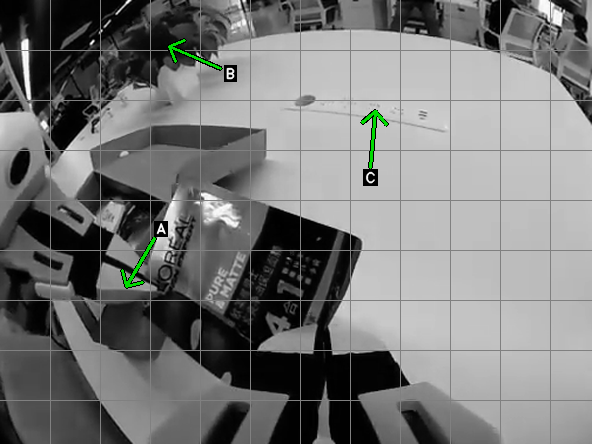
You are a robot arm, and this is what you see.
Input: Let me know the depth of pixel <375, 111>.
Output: 14 inches
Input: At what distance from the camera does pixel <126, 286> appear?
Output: 5 inches
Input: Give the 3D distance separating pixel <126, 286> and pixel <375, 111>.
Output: 16 inches
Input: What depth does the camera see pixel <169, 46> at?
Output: 18 inches
